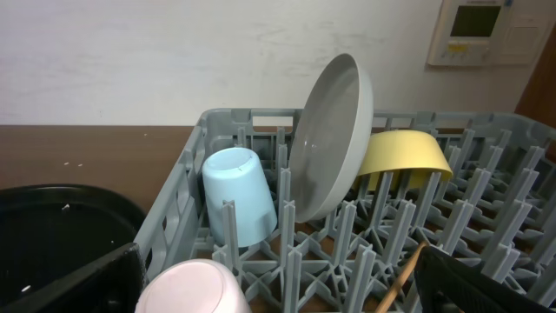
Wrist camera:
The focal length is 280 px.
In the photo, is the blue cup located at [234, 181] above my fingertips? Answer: Yes.
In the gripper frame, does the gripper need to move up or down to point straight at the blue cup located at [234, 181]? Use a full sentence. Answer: In the gripper's own frame, the vertical direction toward the blue cup located at [234, 181] is down.
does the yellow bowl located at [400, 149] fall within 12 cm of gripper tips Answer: no
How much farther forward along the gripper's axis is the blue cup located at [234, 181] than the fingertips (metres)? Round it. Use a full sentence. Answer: To be level with the blue cup located at [234, 181], the gripper must still advance 0.16 m.
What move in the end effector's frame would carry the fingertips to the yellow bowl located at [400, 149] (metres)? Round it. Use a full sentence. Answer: The hand-frame displacement from the fingertips to the yellow bowl located at [400, 149] is 0.13 m to the right, 0.04 m down and 0.20 m forward.
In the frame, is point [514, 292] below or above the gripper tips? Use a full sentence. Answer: In the frame, point [514, 292] is below the gripper tips.
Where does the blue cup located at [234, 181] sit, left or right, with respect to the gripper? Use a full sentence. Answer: The blue cup located at [234, 181] lies to the gripper's left.
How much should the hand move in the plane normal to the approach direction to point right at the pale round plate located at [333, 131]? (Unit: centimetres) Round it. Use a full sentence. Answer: The alignment correction needed for the pale round plate located at [333, 131] in the gripper's frame is 7 cm to the right and 4 cm down.
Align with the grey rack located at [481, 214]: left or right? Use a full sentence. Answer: To grasp the grey rack located at [481, 214], the jaws have to slide right.
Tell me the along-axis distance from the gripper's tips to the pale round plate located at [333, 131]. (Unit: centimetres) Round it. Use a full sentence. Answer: The forward distance from the fingertips along the tool axis to the pale round plate located at [333, 131] is 25 cm.
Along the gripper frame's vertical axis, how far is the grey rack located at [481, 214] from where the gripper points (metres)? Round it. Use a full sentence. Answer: The gripper's vertical error to the grey rack located at [481, 214], expressed in its own frame, is 0.15 m down.
